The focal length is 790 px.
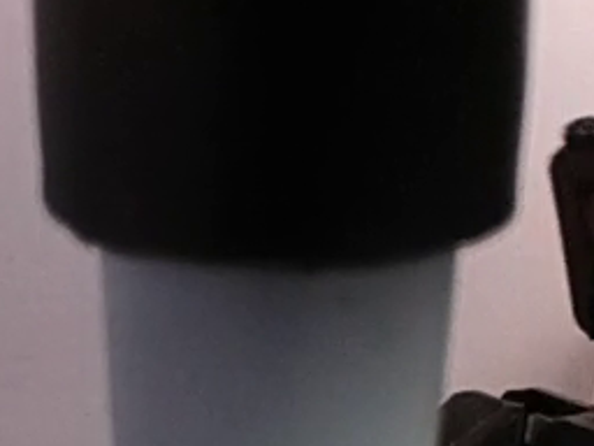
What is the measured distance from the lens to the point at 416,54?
39mm

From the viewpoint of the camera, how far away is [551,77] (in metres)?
0.56

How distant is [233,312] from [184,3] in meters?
0.02

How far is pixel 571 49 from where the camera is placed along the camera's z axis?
1.833 ft

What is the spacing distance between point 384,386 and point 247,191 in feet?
0.05

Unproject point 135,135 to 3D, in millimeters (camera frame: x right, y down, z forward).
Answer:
(-8, -5, 40)

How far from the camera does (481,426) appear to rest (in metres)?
0.20

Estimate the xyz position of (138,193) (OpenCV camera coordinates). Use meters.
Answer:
(-0.008, -0.002, 0.041)

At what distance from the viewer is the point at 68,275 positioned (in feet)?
2.01

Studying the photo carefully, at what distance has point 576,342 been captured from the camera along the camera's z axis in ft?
1.99

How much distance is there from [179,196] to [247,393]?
0.01 m

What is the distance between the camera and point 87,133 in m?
0.04

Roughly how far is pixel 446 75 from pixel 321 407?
0.02 m

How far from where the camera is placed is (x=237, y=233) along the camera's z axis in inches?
1.58

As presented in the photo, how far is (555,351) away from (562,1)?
273mm

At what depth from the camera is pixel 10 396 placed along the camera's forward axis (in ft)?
2.10

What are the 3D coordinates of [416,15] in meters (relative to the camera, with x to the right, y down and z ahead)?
(0.006, -0.010, 0.039)
